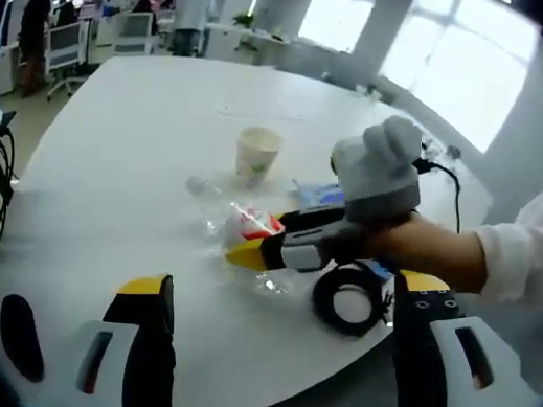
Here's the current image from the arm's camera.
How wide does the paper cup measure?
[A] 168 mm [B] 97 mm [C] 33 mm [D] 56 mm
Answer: [D] 56 mm
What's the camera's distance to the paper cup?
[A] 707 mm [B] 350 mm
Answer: [B] 350 mm
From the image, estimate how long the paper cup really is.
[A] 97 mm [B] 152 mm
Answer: [A] 97 mm
